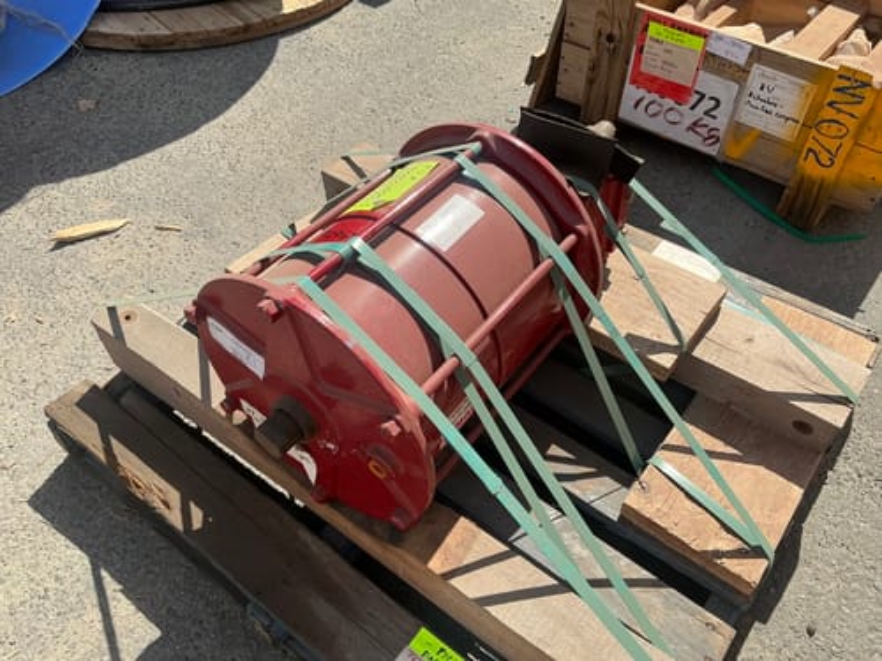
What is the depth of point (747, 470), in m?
1.244
